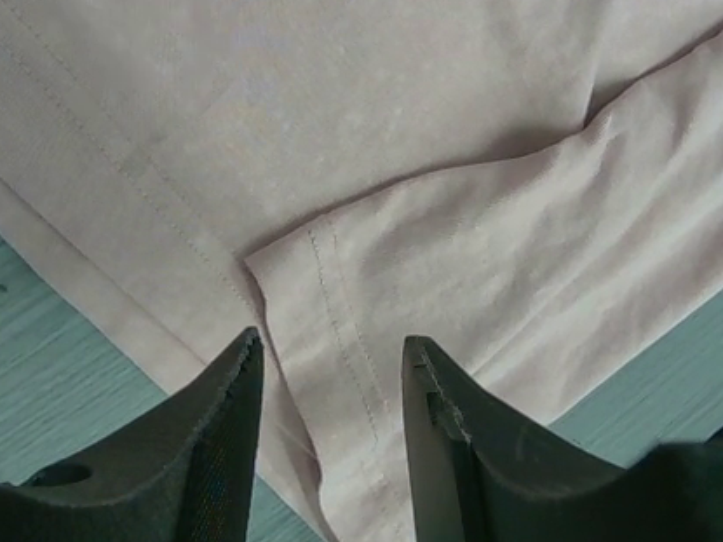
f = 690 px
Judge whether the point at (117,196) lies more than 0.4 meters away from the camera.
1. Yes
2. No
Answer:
2. No
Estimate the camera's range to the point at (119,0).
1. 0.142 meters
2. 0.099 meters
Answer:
1. 0.142 meters
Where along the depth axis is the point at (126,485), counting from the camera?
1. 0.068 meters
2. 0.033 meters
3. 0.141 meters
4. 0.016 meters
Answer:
1. 0.068 meters
